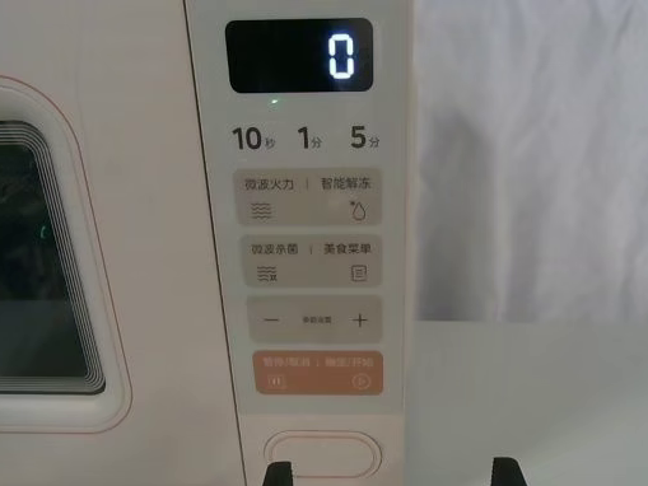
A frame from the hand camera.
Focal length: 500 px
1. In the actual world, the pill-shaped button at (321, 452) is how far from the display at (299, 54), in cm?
Roughly 17.5 centimetres.
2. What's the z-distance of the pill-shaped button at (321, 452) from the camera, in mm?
Its depth is about 246 millimetres.
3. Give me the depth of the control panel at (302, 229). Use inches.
Close to 8.0 inches.
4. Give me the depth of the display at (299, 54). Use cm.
The camera is 17.9 centimetres from the display at (299, 54).
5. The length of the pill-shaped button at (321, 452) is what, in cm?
I'd guess 5.6 centimetres.
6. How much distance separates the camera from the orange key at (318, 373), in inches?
Roughly 9.0 inches.
